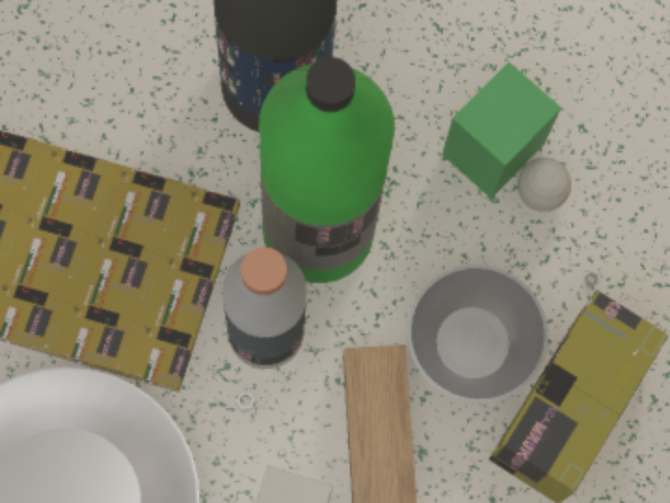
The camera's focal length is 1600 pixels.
I'm wondering how far the box located at (579, 397) is from the surface at (322, 306). Measure in m. roughly 0.22m
Taking depth into account, what's the distance between the surface at (406, 81) and the book located at (66, 254) in m? roughly 0.31m
depth from camera for the book located at (66, 254)
Measure in m. roughly 1.23m
What's the z-distance of the box located at (579, 397) from the camera in m? roughly 1.16m
